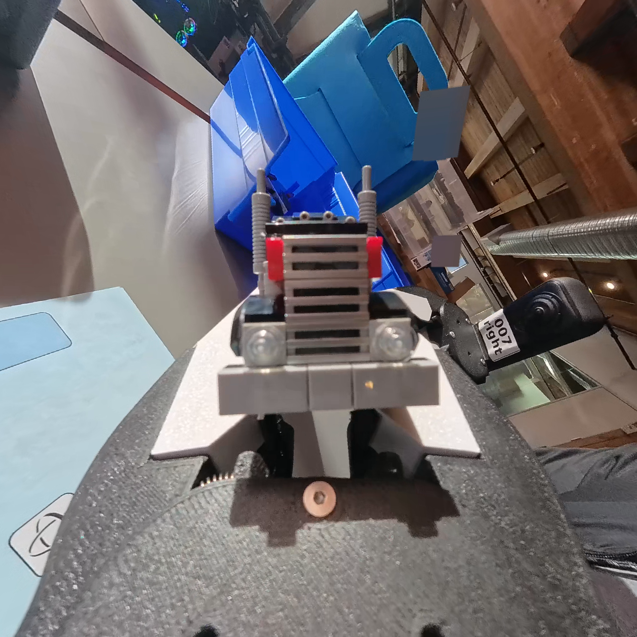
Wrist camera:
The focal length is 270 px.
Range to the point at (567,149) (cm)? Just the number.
281.1
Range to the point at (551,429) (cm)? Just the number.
376.9
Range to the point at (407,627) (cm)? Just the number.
3.7
